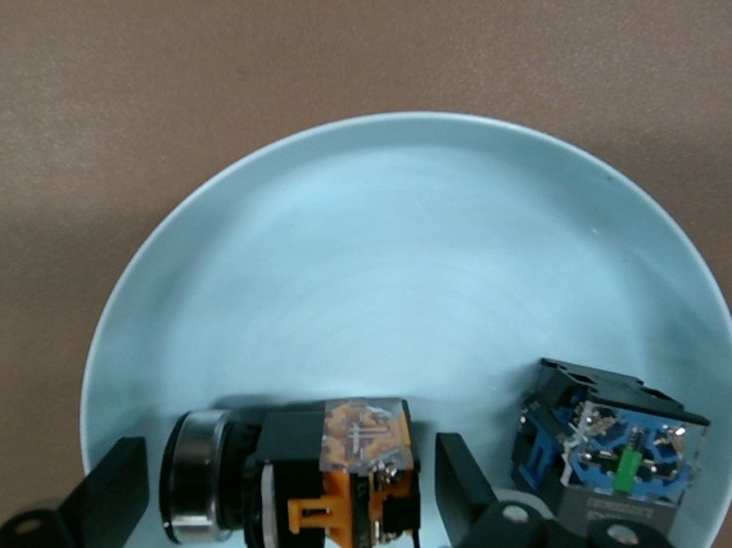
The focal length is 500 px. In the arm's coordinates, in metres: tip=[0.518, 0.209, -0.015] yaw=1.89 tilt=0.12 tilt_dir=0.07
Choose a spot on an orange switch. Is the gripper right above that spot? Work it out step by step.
Orange switch: pixel (334, 458)
Going straight down, the gripper lands at: (294, 446)
Gap right in the picture ≈ 0.014 m
Gap up in the picture ≈ 0.019 m (measured parallel to the ground, though from here the point appears below the landing spot)
Picture right, in the arm's axes = (cos(yaw), sin(yaw)) = (cos(1.89), sin(1.89)) = (-0.314, 0.949)
Picture up, in the arm's axes = (-sin(yaw), cos(yaw)) = (-0.949, -0.314)
Move = gap right × picture right + gap up × picture up = 0.014 × (-0.314, 0.949) + 0.019 × (-0.949, -0.314) = (-0.022, 0.007) m
New position = tip + move = (0.518, 0.209) + (-0.022, 0.007) = (0.496, 0.216) m
Length of the move = √((-0.022)² + 0.007²) = 0.023 m
Lined up (within 0.02 m)? 0.023 ≥ 0.02, so no
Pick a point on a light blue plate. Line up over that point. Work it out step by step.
Light blue plate: pixel (398, 253)
Going straight down, the gripper lands at: (294, 446)
Gap right in the picture ≈ 0.033 m
Gap up in the picture ≈ 0.065 m
Picture right, in the arm's axes = (cos(yaw), sin(yaw)) = (cos(1.89), sin(1.89)) = (-0.314, 0.949)
Picture up, in the arm's axes = (-sin(yaw), cos(yaw)) = (-0.949, -0.314)
Move = gap right × picture right + gap up × picture up = 0.033 × (-0.314, 0.949) + 0.065 × (-0.949, -0.314) = (-0.072, 0.011) m
New position = tip + move = (0.518, 0.209) + (-0.072, 0.011) = (0.446, 0.220) m
Length of the move = √((-0.072)² + 0.011²) = 0.073 m
Lined up before the move (within 0.02 m)? 0.073 ≥ 0.02, so no
